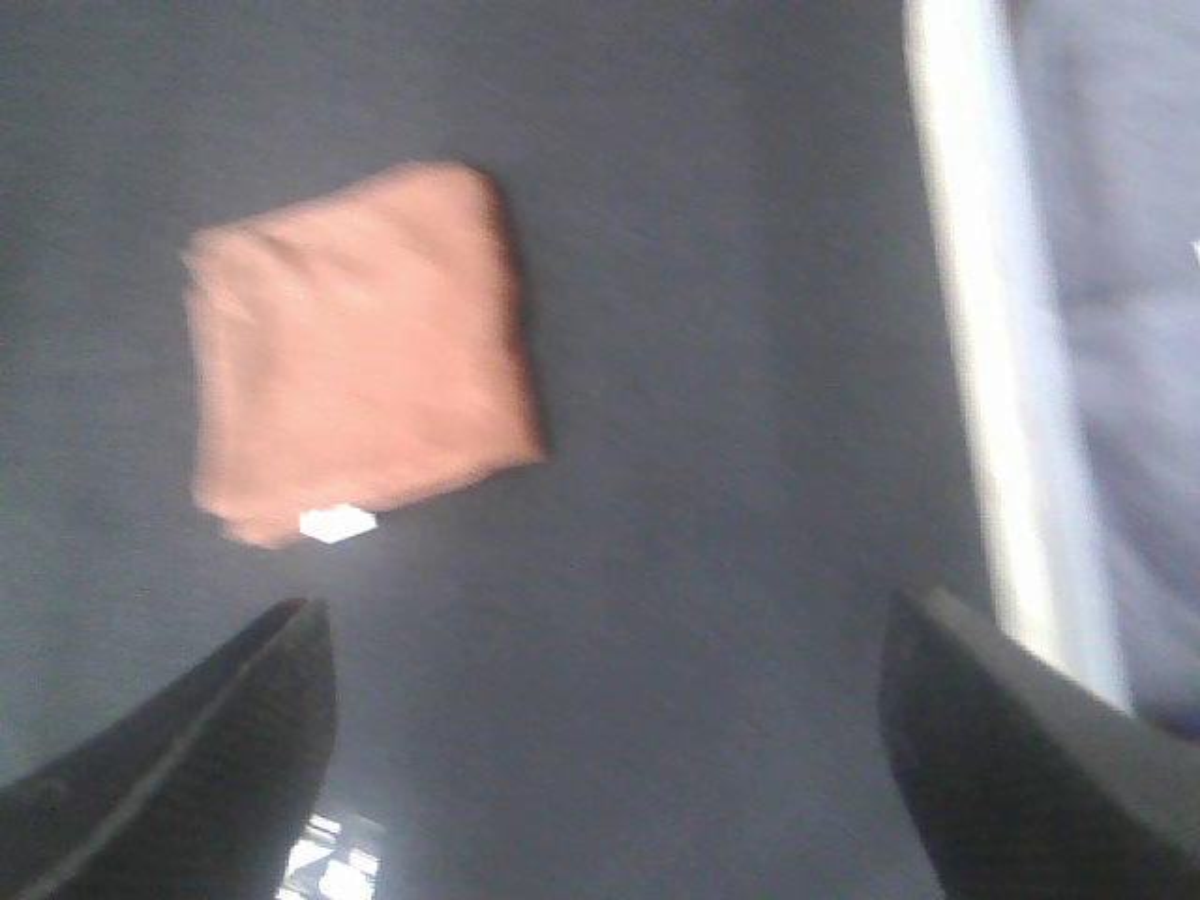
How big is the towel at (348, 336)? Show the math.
Real size ≈ 16.9 cm
Endpoints: (328, 196), (375, 510)
Apparent size = √((375 - 328)² + (510 - 196)²) = 317 px
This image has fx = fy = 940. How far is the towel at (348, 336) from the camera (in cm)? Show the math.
Distance = focal length × real size / apparent size = 940 × 16.9 / 317 = 50.1 cm
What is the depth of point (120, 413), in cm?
51.6
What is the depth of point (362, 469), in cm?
45.6
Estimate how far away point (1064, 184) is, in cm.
41.0
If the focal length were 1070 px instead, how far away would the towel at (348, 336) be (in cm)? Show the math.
Distance = focal length × real size / apparent size = 1070 × 16.9 / 317 = 57.0 cm
